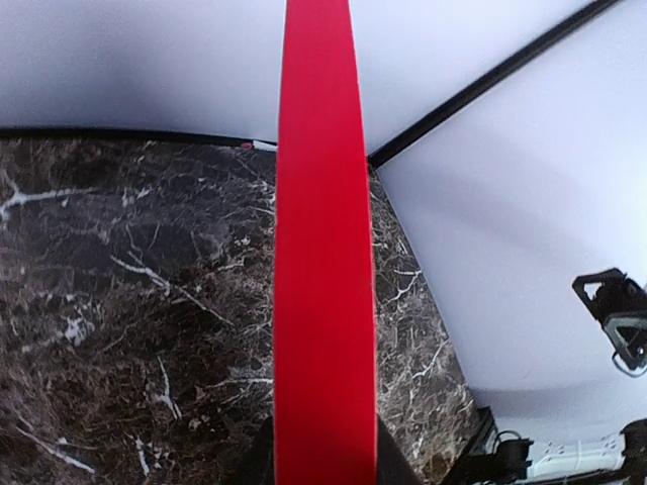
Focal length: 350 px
depth of point (38, 137)
=> approximately 32.3 centimetres
Estimate the distance between the camera and point (346, 203).
=> approximately 7.7 centimetres
Please report the distance between the lens and point (39, 144).
=> approximately 32.2 centimetres
Would point (230, 379) be more than 90 centimetres from the camera in this shot?
=> no
Estimate how far from the lens point (124, 435) is.
=> approximately 27.0 centimetres
